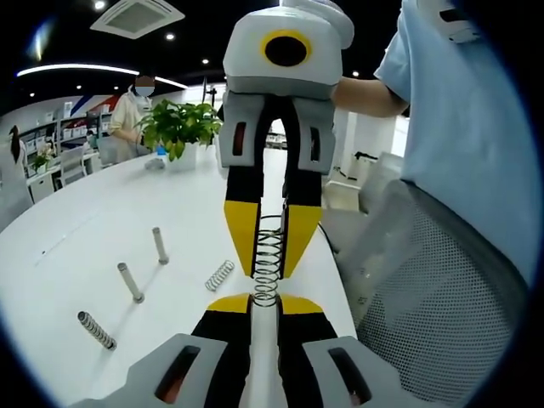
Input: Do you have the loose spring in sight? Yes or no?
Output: yes
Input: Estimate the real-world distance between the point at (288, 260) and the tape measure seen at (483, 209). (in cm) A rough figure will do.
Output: no tape measure in this image
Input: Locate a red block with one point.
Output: no red block visible
